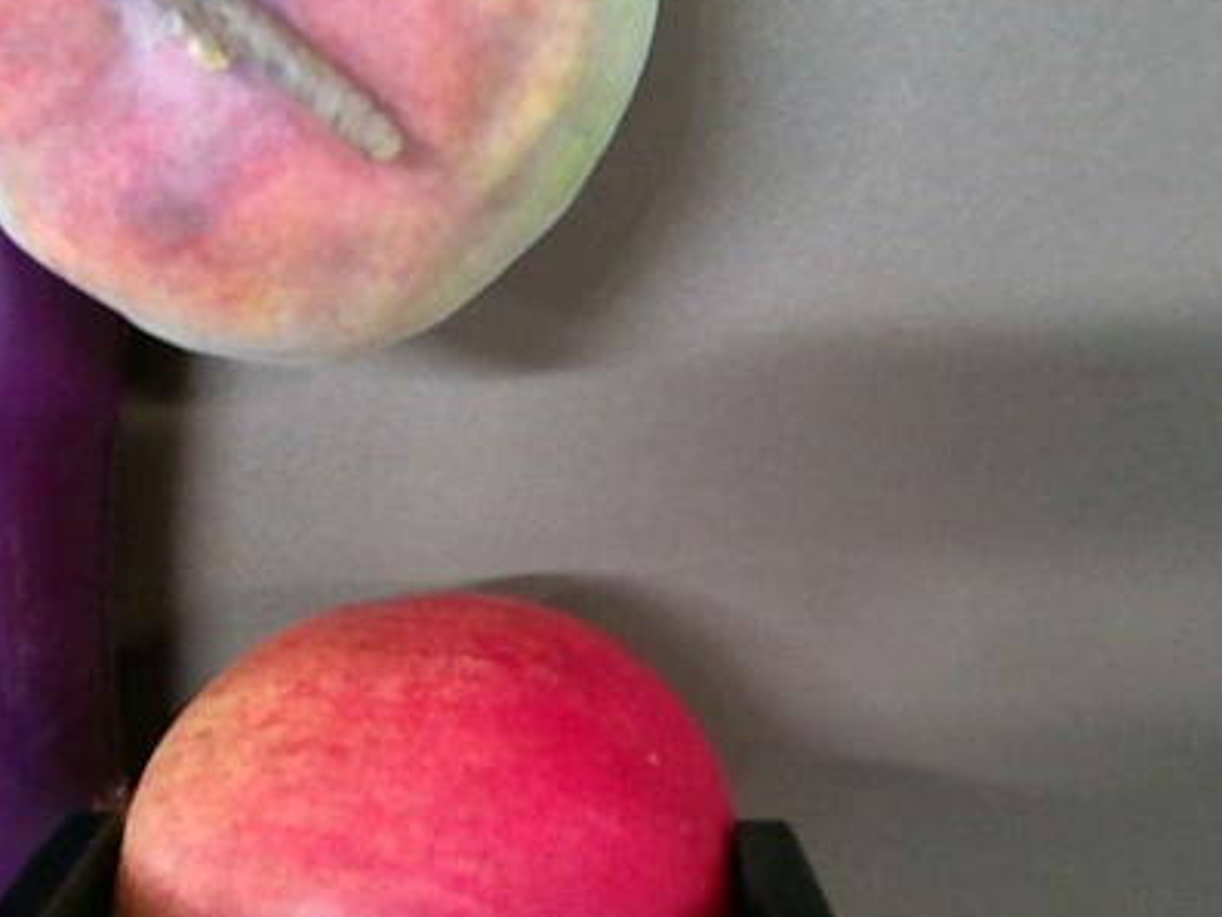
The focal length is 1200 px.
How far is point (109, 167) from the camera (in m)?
0.115
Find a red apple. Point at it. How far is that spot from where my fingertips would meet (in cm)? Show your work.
Where the fingertips would meet: at (437, 859), depth: about 16.4 cm
Red apple: at (423, 884), depth: about 12.3 cm
Forward = object depth - fingertip depth = 12.3 - 16.4 = -4.1 cm
Right of the fingertips: about 0.1 cm
Down from the fingertips: about -1.2 cm
Straight-line distance = sqrt(forward^2 + right^2 + down^2) = sqrt((-4.1)^2 + 0.1^2 + (-1.2)^2) = 4.3 cm
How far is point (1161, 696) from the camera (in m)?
0.160
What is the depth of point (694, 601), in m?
0.174
